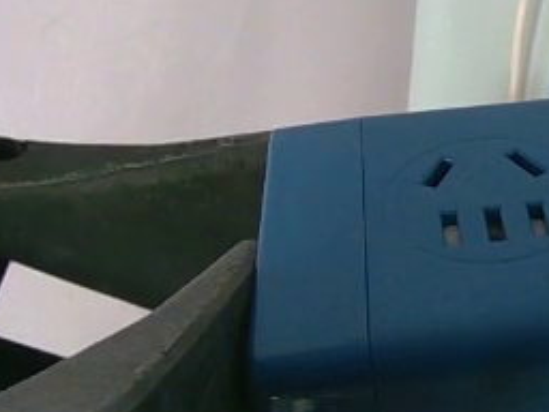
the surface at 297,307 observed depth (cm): 12.2
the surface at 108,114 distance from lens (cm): 79.9
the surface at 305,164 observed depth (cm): 14.6
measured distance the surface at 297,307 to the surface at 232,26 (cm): 71.9
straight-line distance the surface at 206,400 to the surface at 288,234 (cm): 3.5
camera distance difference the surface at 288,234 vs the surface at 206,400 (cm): 2.9
